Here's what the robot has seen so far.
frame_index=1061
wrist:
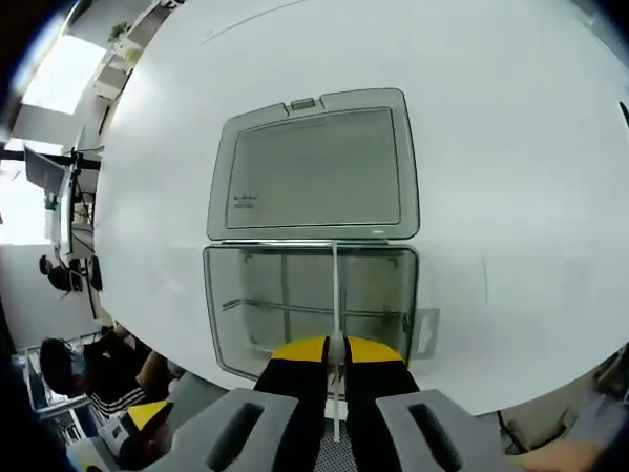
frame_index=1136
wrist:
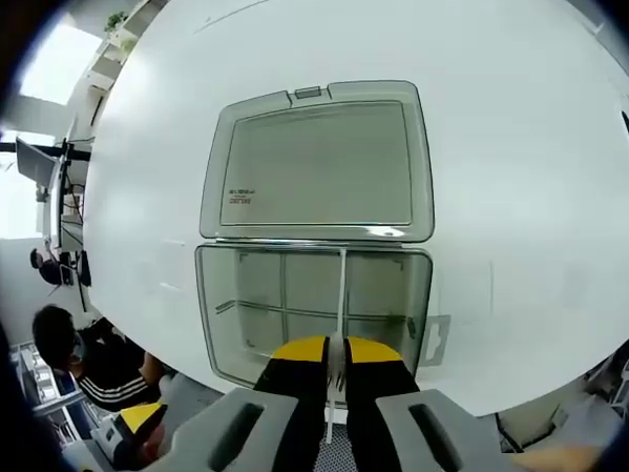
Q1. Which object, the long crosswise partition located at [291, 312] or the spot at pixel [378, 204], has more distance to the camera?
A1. I'd go with the long crosswise partition located at [291, 312].

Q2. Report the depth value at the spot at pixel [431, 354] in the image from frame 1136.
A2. It's about 112 mm away.

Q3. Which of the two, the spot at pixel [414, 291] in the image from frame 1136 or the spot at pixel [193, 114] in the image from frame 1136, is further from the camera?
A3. It would be the spot at pixel [193, 114] in the image from frame 1136.

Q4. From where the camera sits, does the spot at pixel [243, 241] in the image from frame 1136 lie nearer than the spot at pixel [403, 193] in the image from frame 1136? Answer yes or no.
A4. no

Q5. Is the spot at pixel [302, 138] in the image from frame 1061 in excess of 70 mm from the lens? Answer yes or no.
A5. yes

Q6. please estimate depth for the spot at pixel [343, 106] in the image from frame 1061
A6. About 155 mm from the camera.

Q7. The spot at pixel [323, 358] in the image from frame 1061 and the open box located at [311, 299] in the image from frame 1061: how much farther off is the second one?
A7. Estimated 105 mm.

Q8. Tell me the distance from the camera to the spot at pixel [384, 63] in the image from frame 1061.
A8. Approximately 164 mm.

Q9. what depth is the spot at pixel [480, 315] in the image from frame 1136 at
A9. Around 137 mm.

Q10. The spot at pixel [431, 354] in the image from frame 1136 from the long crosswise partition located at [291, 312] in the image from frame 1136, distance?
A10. It's about 116 mm.

